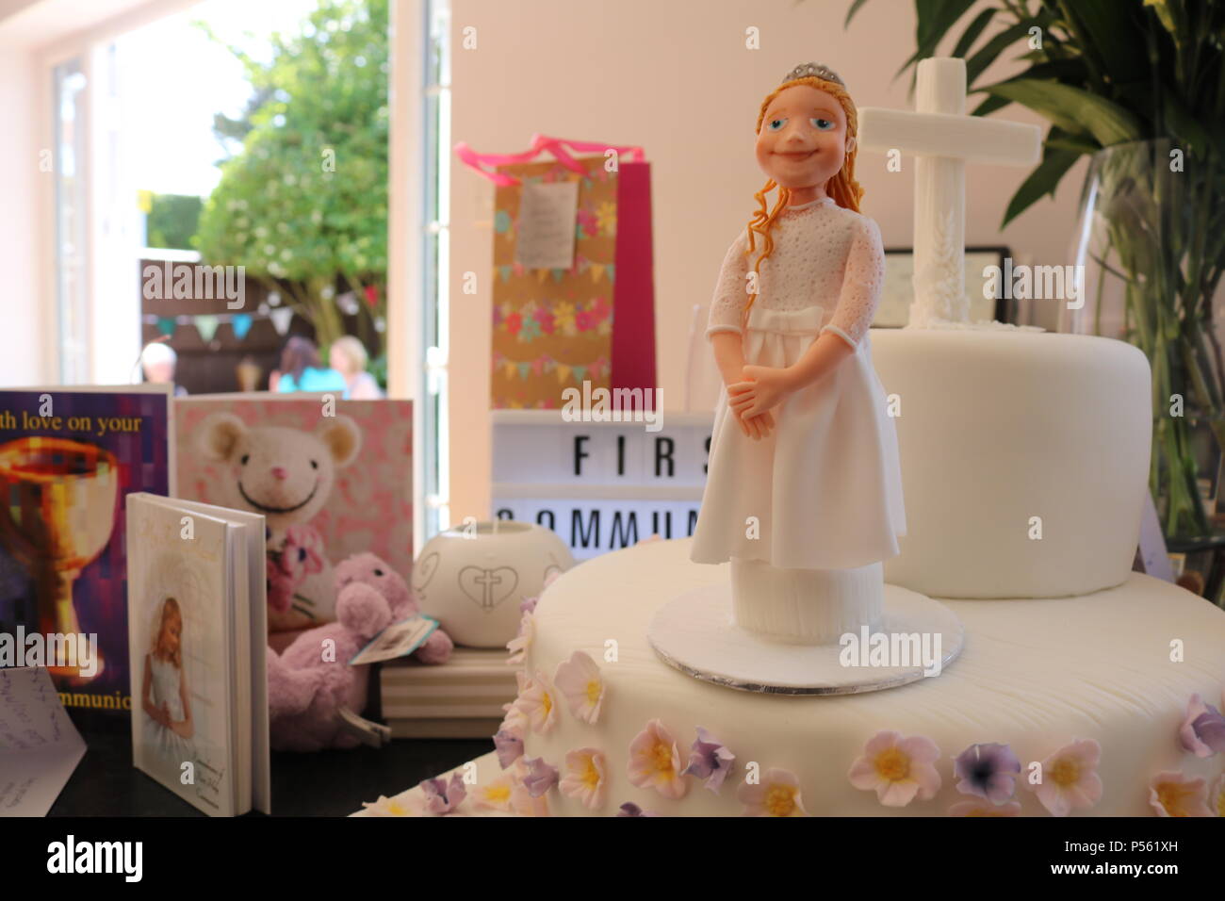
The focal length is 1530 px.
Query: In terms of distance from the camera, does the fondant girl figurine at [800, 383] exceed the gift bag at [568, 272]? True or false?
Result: false
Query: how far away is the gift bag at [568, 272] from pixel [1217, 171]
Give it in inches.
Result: 16.4 in
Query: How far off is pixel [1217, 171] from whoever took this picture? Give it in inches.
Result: 29.1 in
